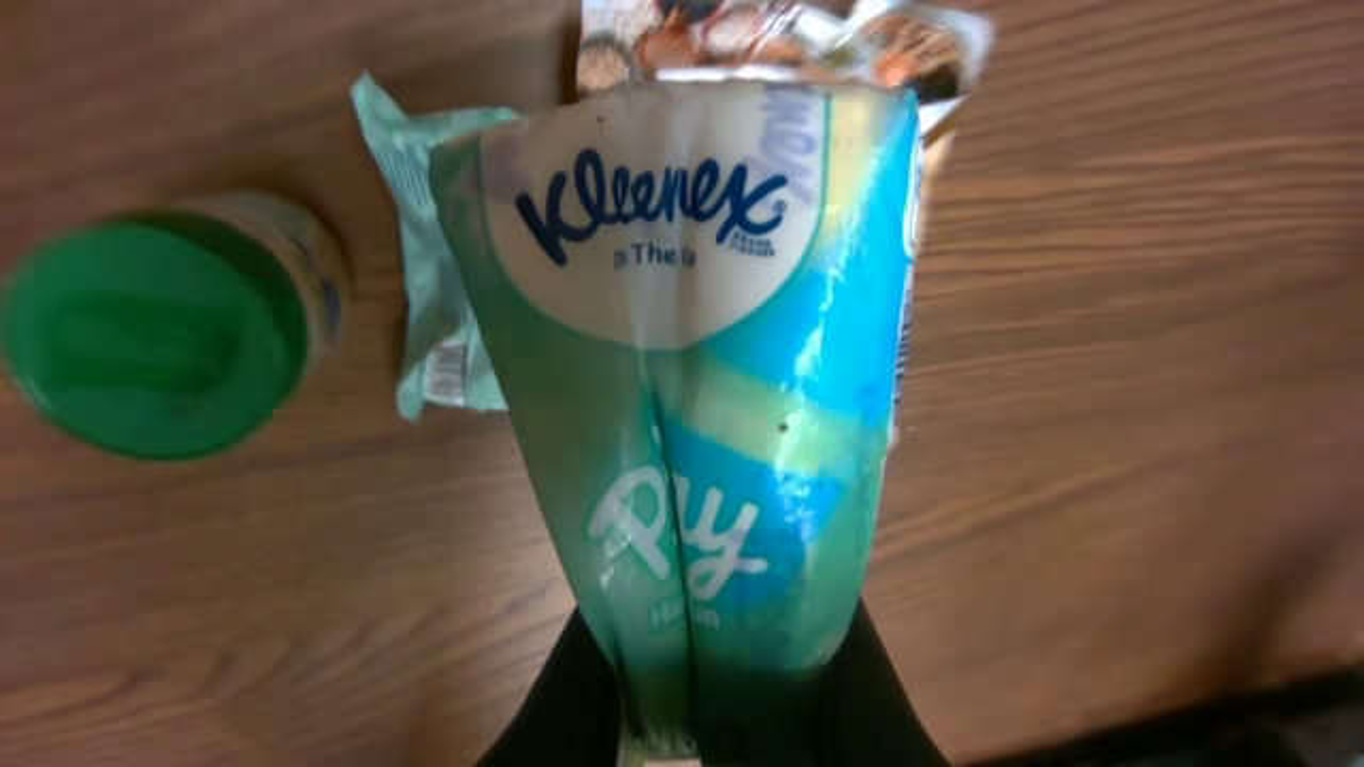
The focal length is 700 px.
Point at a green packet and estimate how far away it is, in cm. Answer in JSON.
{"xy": [448, 376], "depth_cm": 26.0}
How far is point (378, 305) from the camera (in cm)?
26.8
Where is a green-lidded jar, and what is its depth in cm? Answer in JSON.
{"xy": [173, 309], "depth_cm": 17.7}
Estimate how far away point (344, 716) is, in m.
0.333
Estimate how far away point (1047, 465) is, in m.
0.362
